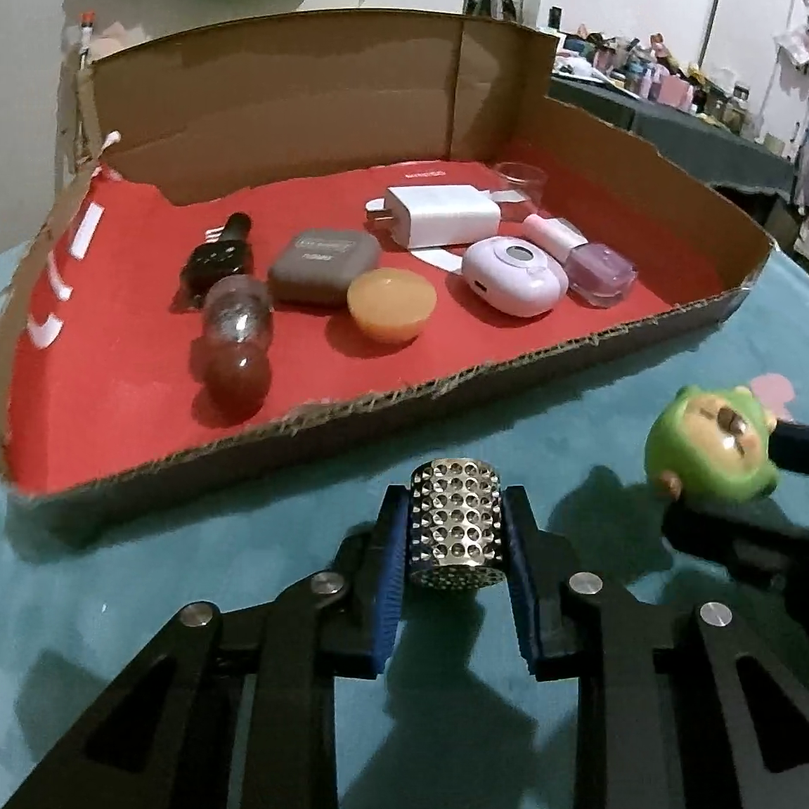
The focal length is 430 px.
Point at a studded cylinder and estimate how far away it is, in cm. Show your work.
Position in the image: (455, 494)
Edges: (410, 523), (501, 523)
Span in the image = 501 - 410 = 91 px
True span ≈ 2.3 cm
Distance = focal length * true span / span in the image = 430 * 2.3 / 91 = 10.9 cm
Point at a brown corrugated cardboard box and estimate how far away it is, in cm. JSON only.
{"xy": [325, 91], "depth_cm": 25.9}
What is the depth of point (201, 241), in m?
0.232
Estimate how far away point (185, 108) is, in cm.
21.2
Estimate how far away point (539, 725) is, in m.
0.095
